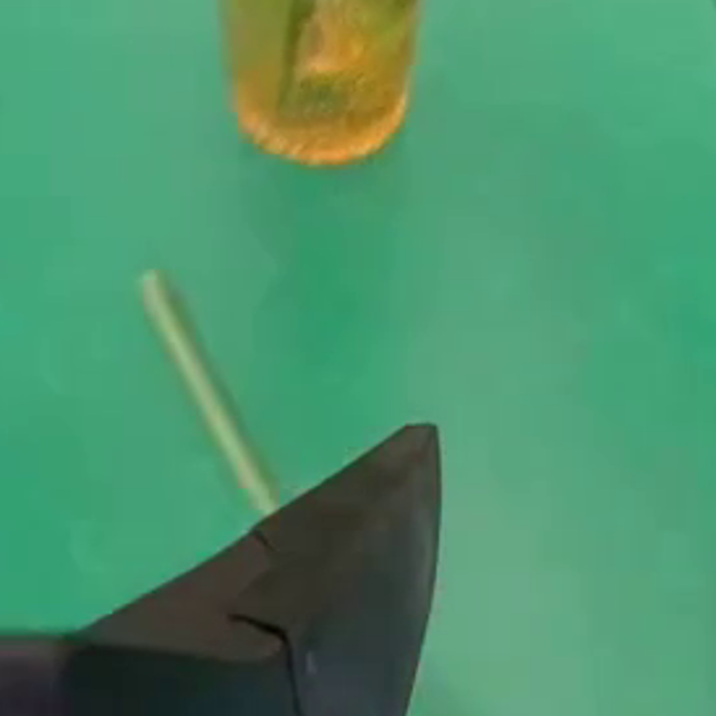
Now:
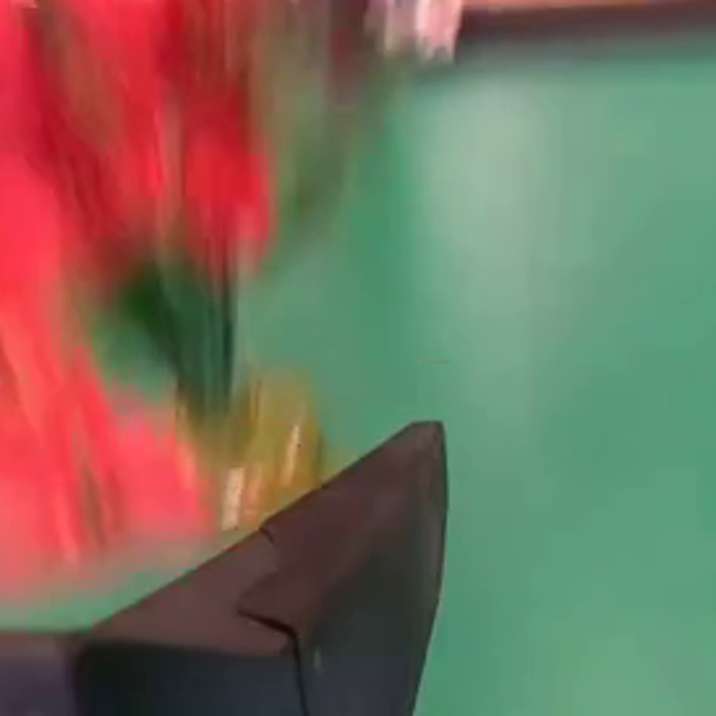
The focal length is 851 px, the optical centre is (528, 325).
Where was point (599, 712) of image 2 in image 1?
[711, 285]
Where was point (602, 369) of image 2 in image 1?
out of view
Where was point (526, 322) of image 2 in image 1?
out of view
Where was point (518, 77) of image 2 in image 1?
out of view
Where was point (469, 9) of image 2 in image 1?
out of view
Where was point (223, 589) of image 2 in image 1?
on the gripper
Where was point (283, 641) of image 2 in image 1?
on the gripper
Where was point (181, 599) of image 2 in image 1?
on the gripper
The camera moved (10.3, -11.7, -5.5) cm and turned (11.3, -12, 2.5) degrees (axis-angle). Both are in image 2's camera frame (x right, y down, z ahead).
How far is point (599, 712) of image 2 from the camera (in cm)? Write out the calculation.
In image 1: (711, 285)
Lens distortion: small
Without the rotation = (711, 285) rotated by (-11.3, 12, -2.5) degrees = (914, 445)
Parallax in x = 914 - 599 = 315 px
Pixels from centre = 914 - 528 = 386 px
Depth = (focal length * move right - pixels from centre * move ahead) / parallax = (851 * 10.3 - 386 * (-5.5)) / 315 = (8765.3 - (-2123)) / 315 = 10888.3 / 315 = 34.6 cm
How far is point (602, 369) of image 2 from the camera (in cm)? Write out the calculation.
In image 1: out of view, so can't triangulate
Depth ~ 45.9 cm
